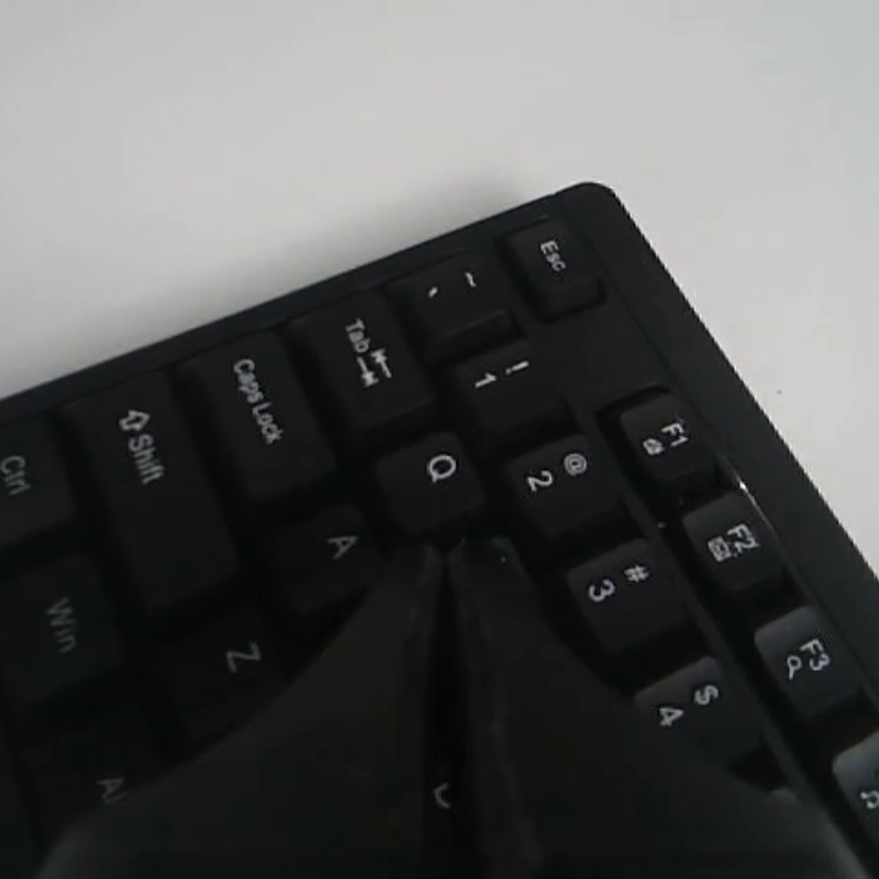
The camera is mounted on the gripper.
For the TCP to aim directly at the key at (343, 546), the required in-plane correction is 0.6 inches left and 0.3 inches up.
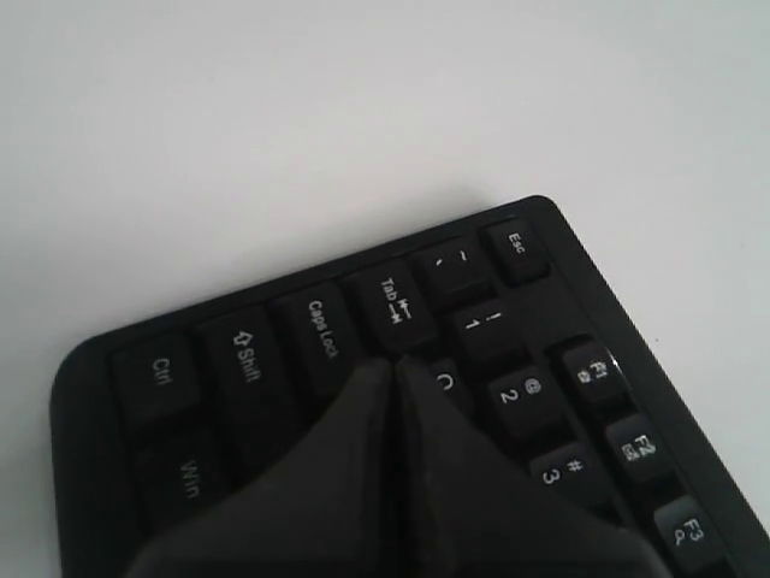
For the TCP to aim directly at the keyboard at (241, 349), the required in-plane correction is 1.4 inches left and 0.3 inches up.
